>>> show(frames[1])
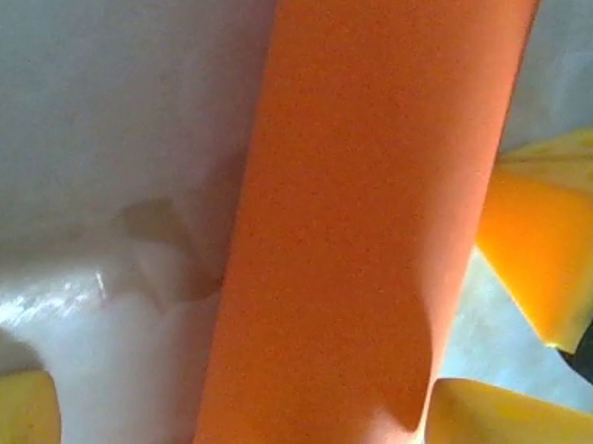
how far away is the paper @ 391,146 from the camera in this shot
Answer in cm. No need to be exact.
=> 9 centimetres
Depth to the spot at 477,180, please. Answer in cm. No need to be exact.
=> 10 centimetres
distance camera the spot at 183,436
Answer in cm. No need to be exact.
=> 12 centimetres
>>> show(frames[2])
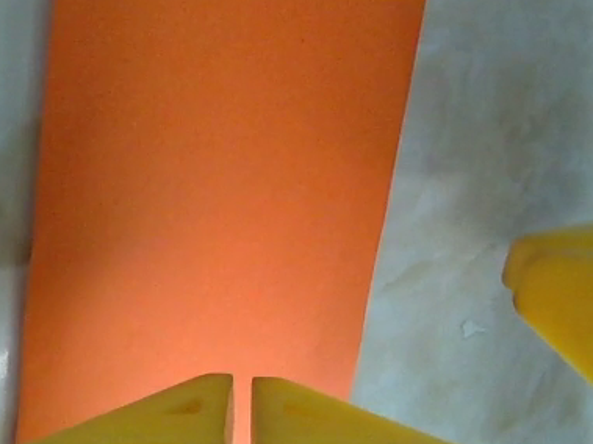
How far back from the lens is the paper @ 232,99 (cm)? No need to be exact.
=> 13 centimetres
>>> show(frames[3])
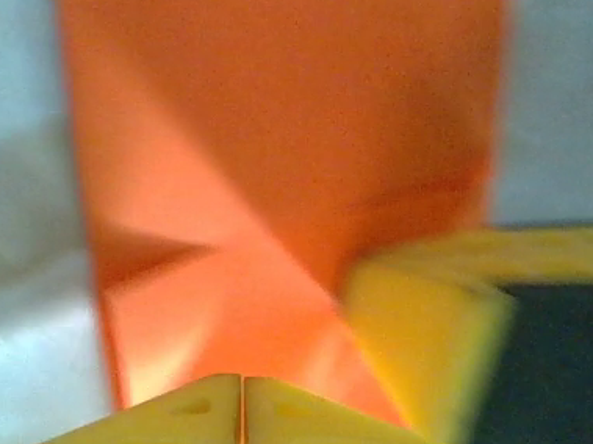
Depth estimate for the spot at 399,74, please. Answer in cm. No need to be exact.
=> 13 centimetres
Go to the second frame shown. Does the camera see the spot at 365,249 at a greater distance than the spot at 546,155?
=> no
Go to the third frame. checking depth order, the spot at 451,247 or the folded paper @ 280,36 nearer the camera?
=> the folded paper @ 280,36
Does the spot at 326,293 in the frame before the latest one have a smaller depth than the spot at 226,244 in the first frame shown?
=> no
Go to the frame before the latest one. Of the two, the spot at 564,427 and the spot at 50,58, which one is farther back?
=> the spot at 564,427
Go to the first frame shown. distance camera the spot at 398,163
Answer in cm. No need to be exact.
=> 9 centimetres
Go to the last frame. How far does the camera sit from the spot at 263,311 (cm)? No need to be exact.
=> 13 centimetres
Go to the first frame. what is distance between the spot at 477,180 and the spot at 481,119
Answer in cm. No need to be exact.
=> 1 centimetre
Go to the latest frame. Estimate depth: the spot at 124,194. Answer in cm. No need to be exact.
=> 10 centimetres
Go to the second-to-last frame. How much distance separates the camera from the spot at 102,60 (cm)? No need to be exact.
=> 10 centimetres
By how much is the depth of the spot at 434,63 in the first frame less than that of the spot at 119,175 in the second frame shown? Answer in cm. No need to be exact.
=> 3 centimetres
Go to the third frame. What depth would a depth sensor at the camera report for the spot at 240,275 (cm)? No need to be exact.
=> 12 centimetres
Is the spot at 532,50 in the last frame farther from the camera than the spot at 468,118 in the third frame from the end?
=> yes
